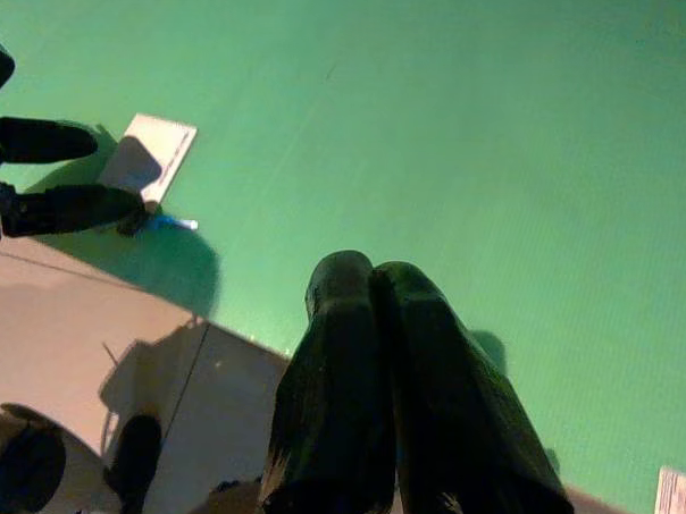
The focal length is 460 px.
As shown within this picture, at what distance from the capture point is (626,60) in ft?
1.091

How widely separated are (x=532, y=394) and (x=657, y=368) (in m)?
0.067

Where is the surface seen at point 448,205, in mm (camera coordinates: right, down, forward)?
(64, -31, 278)

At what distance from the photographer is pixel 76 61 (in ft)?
1.121

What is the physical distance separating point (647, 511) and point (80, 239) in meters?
0.348

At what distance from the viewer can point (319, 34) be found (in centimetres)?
34.7

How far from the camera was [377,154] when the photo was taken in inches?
11.62

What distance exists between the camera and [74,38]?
0.354 meters

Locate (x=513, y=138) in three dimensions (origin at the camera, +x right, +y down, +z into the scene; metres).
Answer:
(0.112, -0.077, 0.300)

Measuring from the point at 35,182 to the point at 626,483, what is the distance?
39.0 cm

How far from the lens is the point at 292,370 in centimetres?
6.7

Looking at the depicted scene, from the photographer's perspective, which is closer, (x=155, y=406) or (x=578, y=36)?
(x=578, y=36)

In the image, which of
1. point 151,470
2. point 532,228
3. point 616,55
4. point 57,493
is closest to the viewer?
point 532,228

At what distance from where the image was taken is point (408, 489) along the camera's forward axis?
0.065 meters

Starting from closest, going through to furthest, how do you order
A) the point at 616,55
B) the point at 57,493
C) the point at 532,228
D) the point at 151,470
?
the point at 532,228, the point at 616,55, the point at 57,493, the point at 151,470

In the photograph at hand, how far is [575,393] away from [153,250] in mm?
253

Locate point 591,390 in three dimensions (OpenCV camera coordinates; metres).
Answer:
(0.125, 0.067, 0.230)

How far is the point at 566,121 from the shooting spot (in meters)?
0.306

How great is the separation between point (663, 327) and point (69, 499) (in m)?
0.547

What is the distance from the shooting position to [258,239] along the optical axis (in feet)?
0.899

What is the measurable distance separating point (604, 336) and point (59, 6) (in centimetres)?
46.8

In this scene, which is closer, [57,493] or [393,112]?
[393,112]

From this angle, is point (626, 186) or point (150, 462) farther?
point (150, 462)
